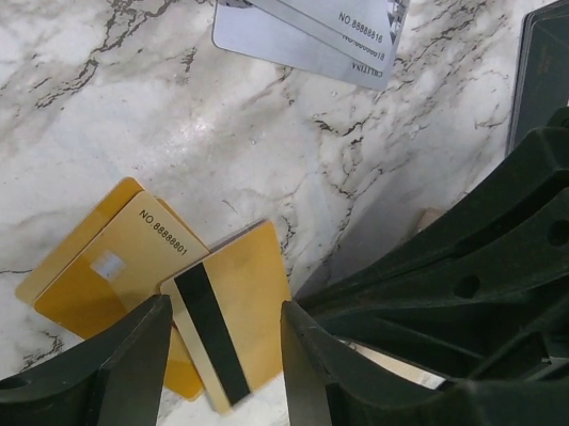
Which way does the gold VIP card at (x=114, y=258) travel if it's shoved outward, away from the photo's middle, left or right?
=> left
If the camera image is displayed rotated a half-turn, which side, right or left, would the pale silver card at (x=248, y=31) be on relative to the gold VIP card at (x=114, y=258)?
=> left
